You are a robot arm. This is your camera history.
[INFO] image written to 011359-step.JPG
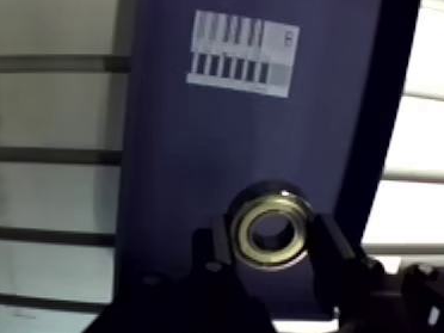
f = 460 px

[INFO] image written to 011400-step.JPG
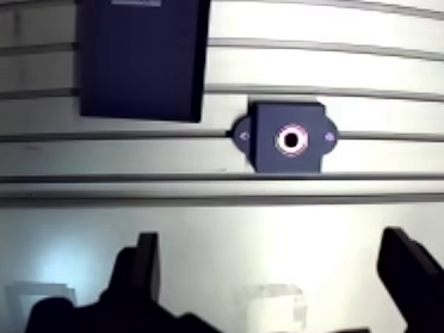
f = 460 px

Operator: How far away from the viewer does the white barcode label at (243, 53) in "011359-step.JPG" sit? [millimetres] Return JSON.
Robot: {"estimate_mm": 212}
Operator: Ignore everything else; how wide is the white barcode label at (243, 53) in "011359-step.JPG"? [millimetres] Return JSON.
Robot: {"estimate_mm": 50}
